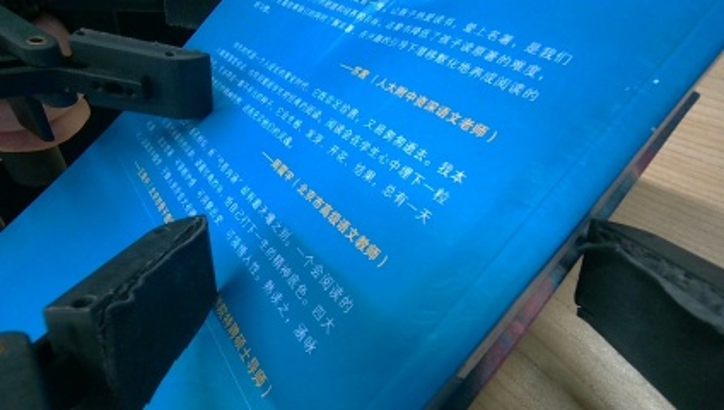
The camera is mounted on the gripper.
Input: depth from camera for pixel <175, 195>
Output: 12.8 cm
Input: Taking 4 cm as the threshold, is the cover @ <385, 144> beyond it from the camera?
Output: Yep
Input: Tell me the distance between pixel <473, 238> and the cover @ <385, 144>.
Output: 3.4 cm
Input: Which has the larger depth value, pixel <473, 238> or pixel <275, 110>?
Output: Pixel <275, 110>
